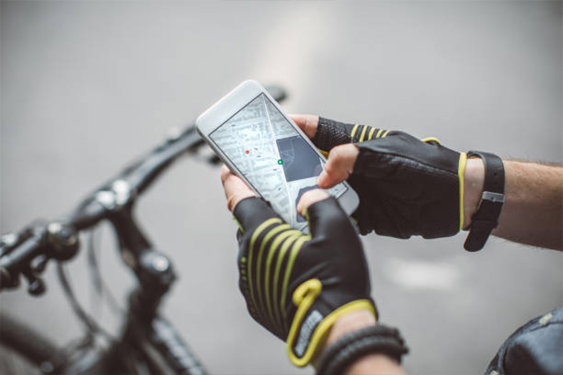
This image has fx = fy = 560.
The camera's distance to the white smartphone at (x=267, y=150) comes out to 47.9 centimeters.
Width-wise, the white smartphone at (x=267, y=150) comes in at 6.4 centimeters.
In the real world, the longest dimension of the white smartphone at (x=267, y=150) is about 14.7 centimeters.
